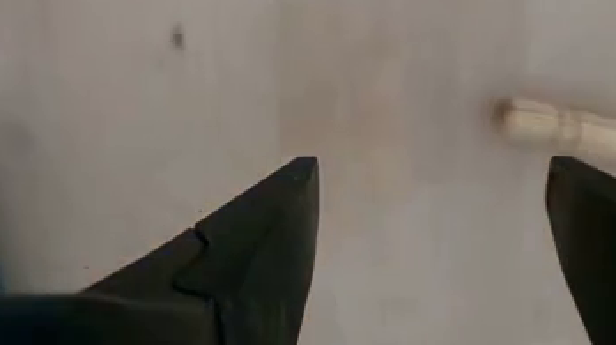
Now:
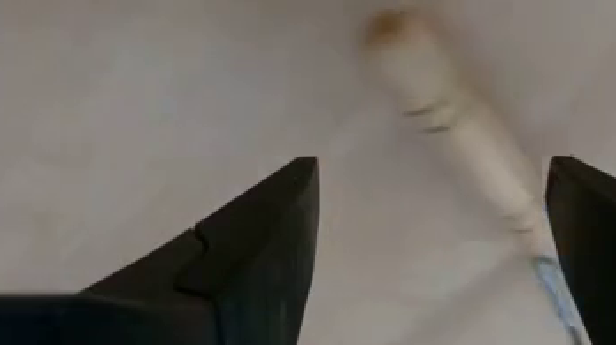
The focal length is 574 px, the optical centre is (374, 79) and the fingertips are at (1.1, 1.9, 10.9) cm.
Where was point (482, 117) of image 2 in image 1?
[591, 119]
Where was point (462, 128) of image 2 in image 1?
[583, 130]
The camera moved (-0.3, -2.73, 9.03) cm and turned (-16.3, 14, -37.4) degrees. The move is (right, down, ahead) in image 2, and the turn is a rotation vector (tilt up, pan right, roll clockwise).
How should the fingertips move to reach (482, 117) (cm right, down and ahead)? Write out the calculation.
Match in image 1: (591, 119)
Lens distortion: small
Corrected for the turn = (591, 119) rotated by (16.3, -14, 37.4) degrees = (435, 41)
Disparity in y = 41 - 117 = -76 px
Pixels from centre = 41 - 79 = -38 px
Depth = (focal length * move down - pixels from centre * move ahead) / disparity = (574 * (-2.73) - (-38) * 9.03) / (-76) = (-1567.02 - (-343.14)) / (-76) = -1223.88 / (-76) = 16.1 cm
Right of the camera = (x - centre x) * depth / focal length = (482 - 374) * 16.1 / 574 = 3.0 cm
Down from the camera = (y - centre y) * depth / focal length = (117 - 79) * 16.1 / 574 = 1.1 cm
From the fingertips = (right, down, depth) - fingertips = (3.0, 1.1, 16.1) - (1.1, 1.9, 10.9) = (1.9, -0.8, 5.2) cm
Would the fingertips close on that exact spot? no
